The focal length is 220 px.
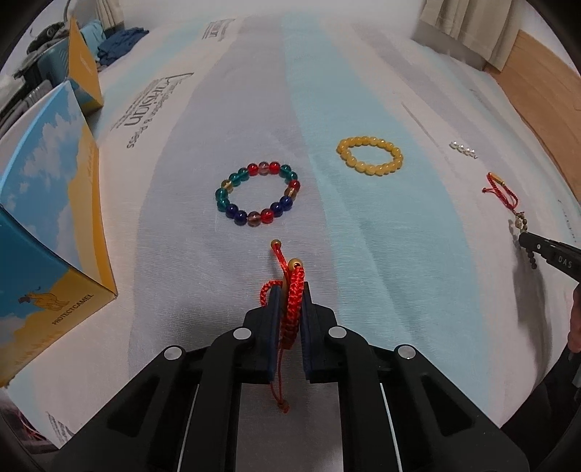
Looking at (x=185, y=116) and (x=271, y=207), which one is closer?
(x=271, y=207)

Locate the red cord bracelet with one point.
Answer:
(292, 301)

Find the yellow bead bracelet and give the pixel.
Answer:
(369, 156)

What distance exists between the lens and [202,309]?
127mm

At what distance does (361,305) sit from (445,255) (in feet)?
0.32

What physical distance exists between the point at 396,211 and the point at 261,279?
126 mm

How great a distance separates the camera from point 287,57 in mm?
366

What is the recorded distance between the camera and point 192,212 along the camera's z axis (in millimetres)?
158

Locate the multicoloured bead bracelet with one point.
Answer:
[258,198]

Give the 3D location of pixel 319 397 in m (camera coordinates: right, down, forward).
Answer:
(0.018, 0.096, 0.109)

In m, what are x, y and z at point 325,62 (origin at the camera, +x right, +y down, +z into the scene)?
(0.079, -0.379, 0.367)

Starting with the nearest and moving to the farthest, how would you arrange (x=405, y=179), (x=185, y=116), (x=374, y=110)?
(x=405, y=179) < (x=185, y=116) < (x=374, y=110)

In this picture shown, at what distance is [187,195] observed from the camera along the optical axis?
16.5 cm

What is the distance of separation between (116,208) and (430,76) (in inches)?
32.14

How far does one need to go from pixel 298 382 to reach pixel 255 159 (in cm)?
17.7

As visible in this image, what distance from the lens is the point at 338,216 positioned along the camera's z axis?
0.551 ft

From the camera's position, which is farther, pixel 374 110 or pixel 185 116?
pixel 374 110

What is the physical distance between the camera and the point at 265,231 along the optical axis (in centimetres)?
15.6

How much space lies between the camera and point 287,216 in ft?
0.54

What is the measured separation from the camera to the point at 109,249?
0.459 ft
